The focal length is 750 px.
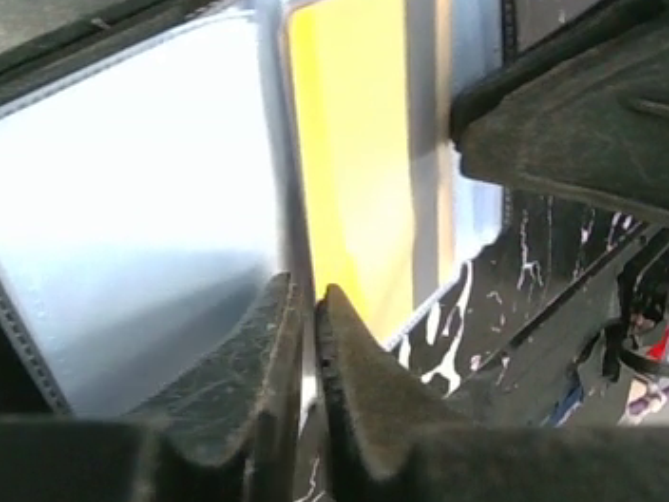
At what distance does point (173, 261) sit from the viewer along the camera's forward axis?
0.404 feet

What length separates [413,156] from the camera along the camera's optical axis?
6.67 inches

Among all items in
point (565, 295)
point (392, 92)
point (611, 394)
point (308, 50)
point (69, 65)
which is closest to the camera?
point (69, 65)

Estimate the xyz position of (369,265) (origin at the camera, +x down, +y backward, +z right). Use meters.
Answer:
(0.003, -0.168, 0.008)

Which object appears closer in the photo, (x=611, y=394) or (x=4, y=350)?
(x=4, y=350)

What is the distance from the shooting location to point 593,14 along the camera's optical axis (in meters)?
0.168

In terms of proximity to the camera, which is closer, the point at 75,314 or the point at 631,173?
the point at 75,314

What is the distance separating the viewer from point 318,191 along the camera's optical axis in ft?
0.481

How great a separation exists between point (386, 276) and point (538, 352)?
16.5 centimetres

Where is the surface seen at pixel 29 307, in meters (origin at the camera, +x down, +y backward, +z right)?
(0.008, -0.105, -0.043)

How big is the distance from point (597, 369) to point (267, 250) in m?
0.298

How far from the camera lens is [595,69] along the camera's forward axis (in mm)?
151

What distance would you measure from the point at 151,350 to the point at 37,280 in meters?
0.026

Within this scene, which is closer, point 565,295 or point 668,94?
point 668,94

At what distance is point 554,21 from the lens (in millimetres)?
234

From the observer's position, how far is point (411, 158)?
16.9cm

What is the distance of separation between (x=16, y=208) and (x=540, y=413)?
0.290 meters

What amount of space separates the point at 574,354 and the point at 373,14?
258 mm

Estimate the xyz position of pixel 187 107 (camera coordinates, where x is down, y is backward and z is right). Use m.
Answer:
(-0.023, -0.117, -0.024)

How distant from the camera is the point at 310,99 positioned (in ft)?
0.453

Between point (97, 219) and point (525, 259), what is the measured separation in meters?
0.192

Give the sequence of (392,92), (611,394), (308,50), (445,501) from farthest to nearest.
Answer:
(611,394), (392,92), (308,50), (445,501)

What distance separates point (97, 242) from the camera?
111 millimetres
